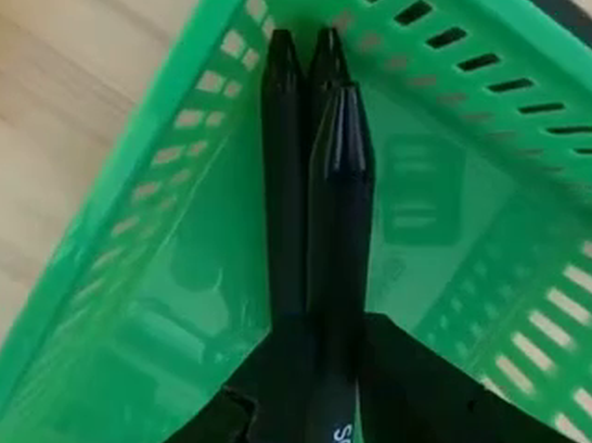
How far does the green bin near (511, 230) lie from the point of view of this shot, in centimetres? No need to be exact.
Somewhere near 16 cm.
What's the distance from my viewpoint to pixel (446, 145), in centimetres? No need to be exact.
The camera is 15 cm from pixel (446, 145).
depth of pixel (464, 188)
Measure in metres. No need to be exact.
Pixel (464, 188) sits about 0.15 m away.
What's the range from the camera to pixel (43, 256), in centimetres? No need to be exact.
Looks like 15 cm.
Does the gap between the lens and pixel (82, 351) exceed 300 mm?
no
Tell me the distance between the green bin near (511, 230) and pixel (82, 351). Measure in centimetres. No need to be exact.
11 cm
